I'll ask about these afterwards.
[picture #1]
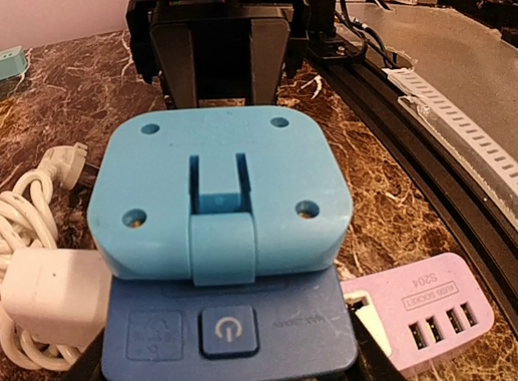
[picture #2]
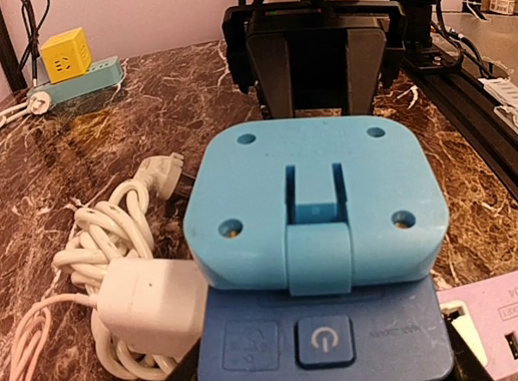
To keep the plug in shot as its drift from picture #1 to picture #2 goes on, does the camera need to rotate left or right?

right

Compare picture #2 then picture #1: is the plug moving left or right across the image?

left

